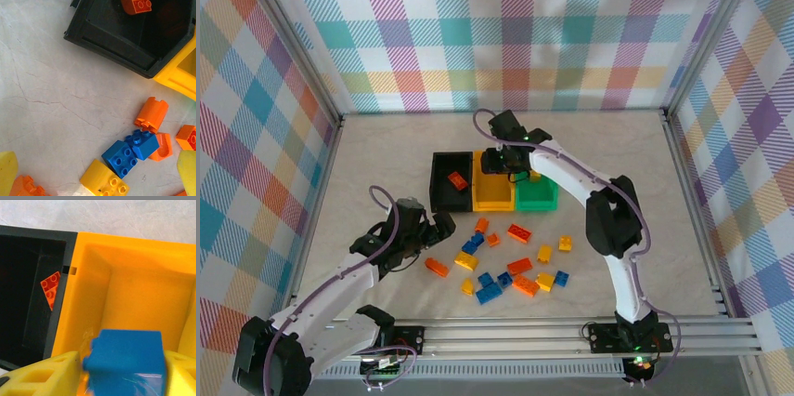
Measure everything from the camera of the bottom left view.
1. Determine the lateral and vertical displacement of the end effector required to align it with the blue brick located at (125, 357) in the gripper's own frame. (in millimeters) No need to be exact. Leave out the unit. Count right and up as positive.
[3, 11]
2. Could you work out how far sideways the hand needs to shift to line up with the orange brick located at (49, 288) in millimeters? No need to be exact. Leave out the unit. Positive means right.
-90
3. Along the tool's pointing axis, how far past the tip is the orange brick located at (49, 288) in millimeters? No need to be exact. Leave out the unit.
128
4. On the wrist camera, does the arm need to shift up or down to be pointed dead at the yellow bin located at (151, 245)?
up
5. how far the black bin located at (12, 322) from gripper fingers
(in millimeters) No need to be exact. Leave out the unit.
191
